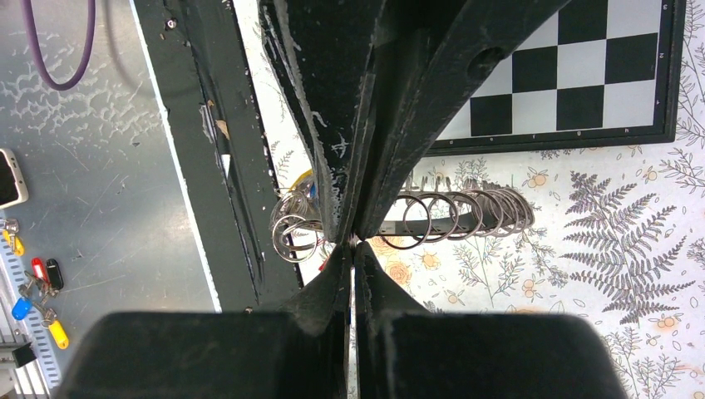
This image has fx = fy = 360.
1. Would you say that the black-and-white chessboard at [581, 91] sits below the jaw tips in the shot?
no
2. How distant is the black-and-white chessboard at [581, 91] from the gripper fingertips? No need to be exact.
approx. 27 centimetres
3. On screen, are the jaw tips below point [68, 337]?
no
